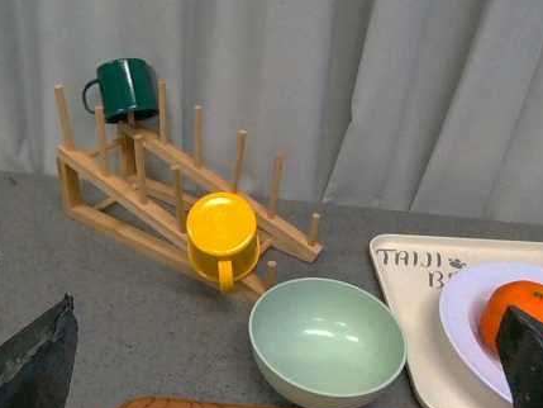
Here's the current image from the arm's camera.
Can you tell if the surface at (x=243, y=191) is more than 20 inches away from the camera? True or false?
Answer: True.
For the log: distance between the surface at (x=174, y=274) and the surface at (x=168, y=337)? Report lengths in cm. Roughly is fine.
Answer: 10 centimeters.
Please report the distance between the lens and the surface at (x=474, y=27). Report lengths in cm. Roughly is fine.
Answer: 62 centimeters.
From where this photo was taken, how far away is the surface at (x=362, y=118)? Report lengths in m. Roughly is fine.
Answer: 0.65 meters.
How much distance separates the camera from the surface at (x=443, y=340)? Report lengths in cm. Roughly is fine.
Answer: 52 centimeters.
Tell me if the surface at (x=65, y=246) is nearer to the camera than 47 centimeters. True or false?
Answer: False.
